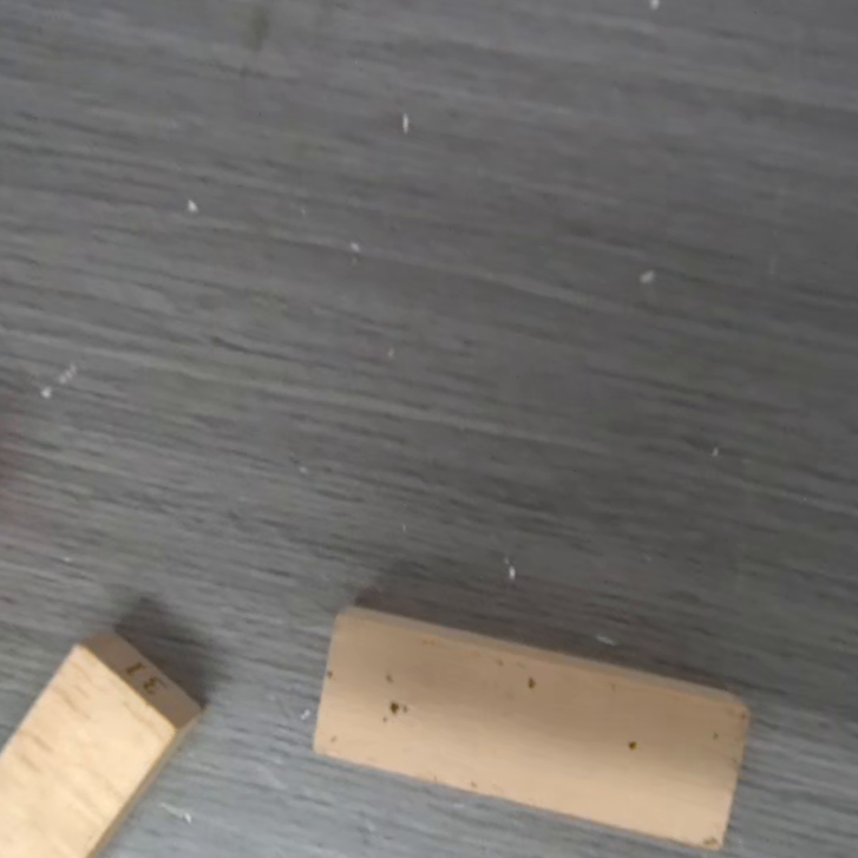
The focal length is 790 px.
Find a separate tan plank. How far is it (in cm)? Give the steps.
Pixel: (529, 727)
Edge pixels: (326, 677), (739, 776)
Apparent size = sqrt((739 - 326)^2 + (776 - 677)^2) = 425 px
True size ≈ 7.3 cm
Depth = focal length * true size / apparent size = 790 * 7.3 / 425 = 13.6 cm
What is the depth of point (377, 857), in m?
0.156
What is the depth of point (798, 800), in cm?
14.7
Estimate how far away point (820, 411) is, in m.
0.143
